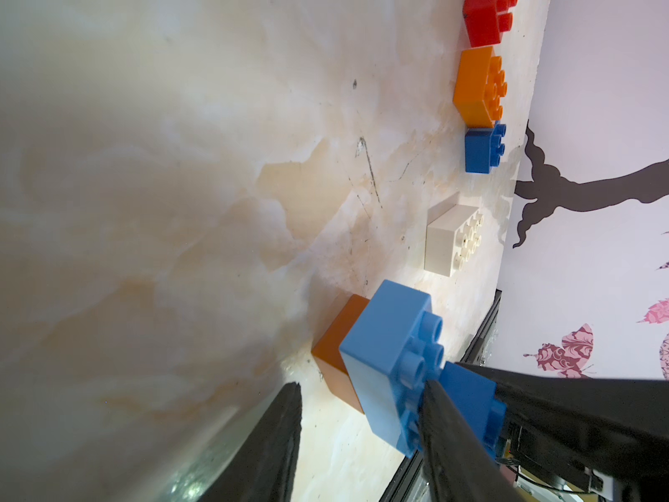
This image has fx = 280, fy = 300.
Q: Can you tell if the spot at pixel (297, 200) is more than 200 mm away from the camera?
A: No.
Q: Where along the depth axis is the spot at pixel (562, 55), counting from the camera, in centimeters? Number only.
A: 46.9
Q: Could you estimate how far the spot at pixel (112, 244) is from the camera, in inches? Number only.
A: 2.2
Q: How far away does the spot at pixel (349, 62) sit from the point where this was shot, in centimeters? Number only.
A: 9.2
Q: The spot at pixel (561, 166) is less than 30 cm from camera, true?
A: No.
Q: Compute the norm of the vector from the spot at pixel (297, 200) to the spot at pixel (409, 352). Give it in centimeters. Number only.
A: 5.6
